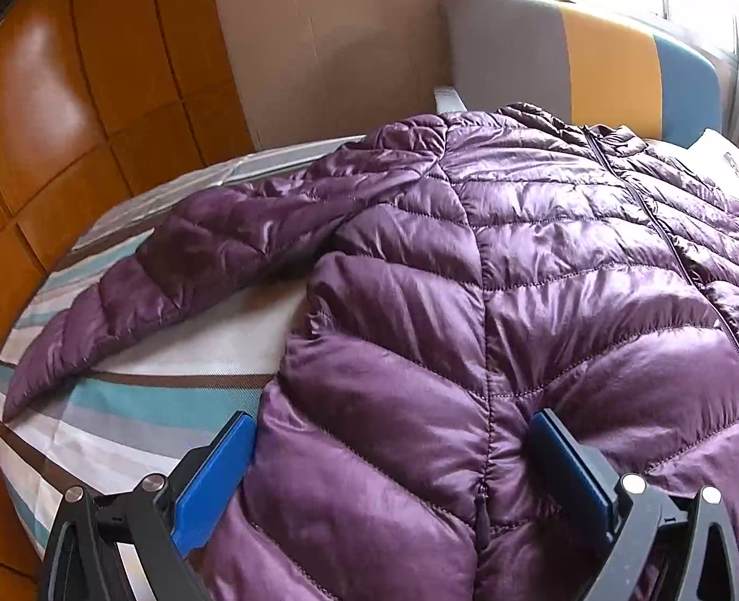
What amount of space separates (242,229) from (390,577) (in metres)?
0.207

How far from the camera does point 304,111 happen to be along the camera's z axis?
1.264m

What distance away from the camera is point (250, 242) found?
0.201 metres

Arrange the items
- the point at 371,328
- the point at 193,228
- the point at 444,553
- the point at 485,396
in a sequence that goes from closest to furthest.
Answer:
1. the point at 444,553
2. the point at 485,396
3. the point at 371,328
4. the point at 193,228

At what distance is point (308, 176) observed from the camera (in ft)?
0.941

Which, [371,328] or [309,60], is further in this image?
[309,60]

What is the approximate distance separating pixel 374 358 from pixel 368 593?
0.285ft

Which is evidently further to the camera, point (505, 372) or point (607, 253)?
point (607, 253)

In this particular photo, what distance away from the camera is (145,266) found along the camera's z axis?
249mm

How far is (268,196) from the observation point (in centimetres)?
25.3

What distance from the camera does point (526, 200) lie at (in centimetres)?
19.6

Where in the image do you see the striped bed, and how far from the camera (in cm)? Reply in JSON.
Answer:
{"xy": [139, 399], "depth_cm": 17.0}

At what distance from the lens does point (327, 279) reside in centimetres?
16.7

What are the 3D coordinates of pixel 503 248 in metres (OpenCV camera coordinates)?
(0.069, -0.028, 0.163)

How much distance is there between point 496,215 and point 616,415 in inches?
5.34

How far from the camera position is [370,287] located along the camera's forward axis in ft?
0.509

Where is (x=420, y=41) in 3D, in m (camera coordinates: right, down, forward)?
(0.169, -0.958, 0.938)

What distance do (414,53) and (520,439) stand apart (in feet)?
4.308
